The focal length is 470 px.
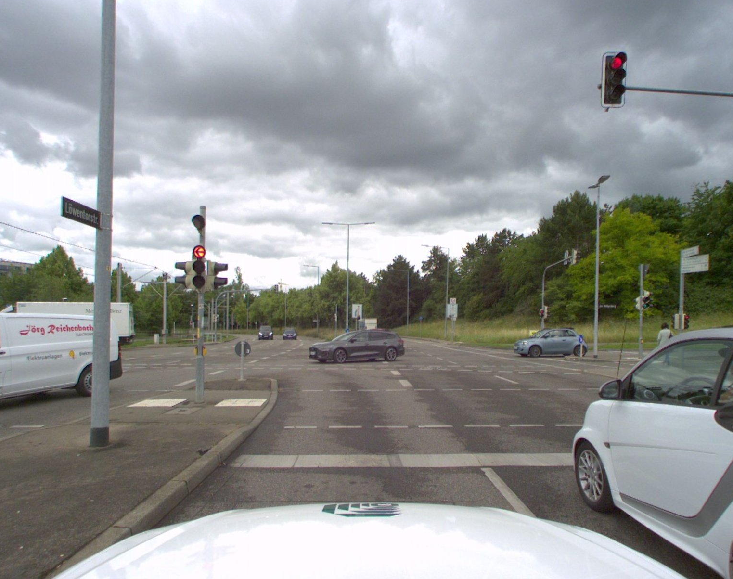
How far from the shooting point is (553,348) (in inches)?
949

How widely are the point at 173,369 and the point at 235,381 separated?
6766 millimetres

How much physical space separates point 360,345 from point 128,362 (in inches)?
426

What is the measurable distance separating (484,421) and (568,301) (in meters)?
46.9

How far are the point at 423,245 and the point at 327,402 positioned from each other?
49456 millimetres

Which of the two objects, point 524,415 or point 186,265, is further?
point 186,265

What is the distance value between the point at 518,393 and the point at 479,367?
282 inches

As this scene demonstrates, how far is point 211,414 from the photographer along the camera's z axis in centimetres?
789

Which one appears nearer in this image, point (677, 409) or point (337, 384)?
point (677, 409)

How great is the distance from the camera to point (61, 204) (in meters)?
4.92

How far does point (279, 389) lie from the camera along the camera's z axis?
1137 cm

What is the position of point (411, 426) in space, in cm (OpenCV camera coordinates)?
(68, 206, 696)

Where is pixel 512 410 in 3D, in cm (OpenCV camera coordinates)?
(258, 214, 822)

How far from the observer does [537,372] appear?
15417 mm

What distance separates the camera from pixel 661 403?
9.93 feet

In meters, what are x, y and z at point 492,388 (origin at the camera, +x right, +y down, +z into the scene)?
(3.05, 2.40, 11.29)

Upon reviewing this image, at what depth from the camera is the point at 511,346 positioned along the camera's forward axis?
3532 centimetres

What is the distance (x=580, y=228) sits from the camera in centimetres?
5372

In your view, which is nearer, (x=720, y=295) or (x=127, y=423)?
(x=127, y=423)

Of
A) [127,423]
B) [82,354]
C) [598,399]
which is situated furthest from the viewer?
[82,354]

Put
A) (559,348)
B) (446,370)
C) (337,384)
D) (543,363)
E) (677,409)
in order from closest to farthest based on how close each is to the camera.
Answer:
(677,409), (337,384), (446,370), (543,363), (559,348)

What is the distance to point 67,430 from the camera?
630cm

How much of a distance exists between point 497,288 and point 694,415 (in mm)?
74000
